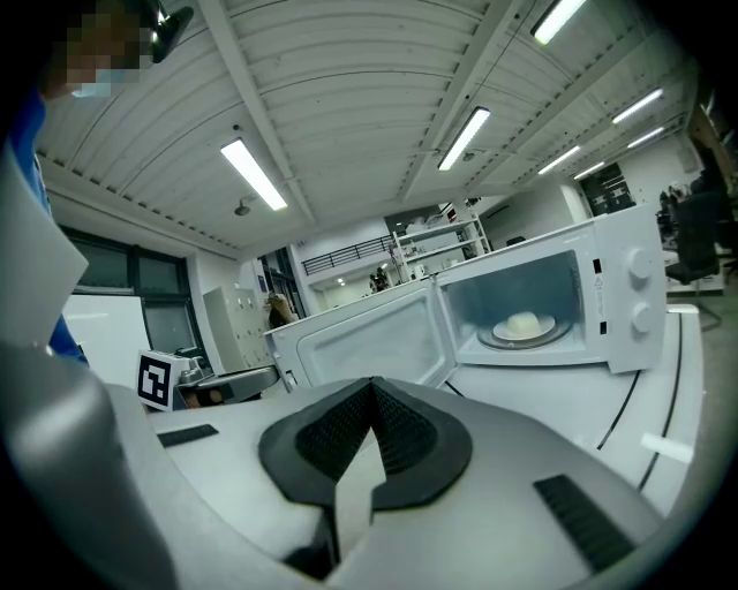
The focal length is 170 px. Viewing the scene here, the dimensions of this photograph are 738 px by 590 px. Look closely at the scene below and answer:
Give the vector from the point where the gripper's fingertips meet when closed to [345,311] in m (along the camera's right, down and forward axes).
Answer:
(-0.036, -0.026, 0.164)

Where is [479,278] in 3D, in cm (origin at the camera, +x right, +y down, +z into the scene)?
(36.3, -5.5, 54.2)

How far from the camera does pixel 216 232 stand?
241.0cm

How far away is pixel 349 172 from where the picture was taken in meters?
2.380

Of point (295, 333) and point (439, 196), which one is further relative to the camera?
point (439, 196)

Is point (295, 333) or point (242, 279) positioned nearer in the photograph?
point (295, 333)

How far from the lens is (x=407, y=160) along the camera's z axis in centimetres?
243.0

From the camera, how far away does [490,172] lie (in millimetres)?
2943

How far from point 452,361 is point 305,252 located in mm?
4875

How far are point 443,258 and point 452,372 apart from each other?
3607mm

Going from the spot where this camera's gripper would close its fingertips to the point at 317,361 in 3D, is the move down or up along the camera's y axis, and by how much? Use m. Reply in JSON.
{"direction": "down", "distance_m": 0.043}

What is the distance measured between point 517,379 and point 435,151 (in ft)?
9.486

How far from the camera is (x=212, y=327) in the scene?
216.7 centimetres

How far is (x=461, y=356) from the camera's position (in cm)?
39.6

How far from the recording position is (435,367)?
14.77 inches

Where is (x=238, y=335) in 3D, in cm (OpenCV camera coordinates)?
(-207.6, 64.3, 226.9)

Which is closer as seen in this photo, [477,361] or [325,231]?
[477,361]

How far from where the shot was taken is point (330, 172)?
2.242 meters

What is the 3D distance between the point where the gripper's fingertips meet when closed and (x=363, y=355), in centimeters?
18.9

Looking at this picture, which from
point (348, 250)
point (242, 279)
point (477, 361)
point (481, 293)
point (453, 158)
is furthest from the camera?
point (348, 250)

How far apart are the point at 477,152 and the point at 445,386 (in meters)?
3.337

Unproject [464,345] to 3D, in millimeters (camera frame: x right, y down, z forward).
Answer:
(240, 134, 419)

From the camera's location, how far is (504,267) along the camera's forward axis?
27.9 cm

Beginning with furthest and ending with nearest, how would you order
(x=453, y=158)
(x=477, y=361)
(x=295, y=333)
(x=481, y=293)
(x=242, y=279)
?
(x=242, y=279) > (x=453, y=158) > (x=481, y=293) > (x=477, y=361) > (x=295, y=333)

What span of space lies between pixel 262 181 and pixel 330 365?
2.114 meters

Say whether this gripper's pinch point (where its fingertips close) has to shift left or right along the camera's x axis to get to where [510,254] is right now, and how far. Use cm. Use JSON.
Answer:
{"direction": "right", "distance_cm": 25.5}

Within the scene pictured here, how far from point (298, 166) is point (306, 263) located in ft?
9.658
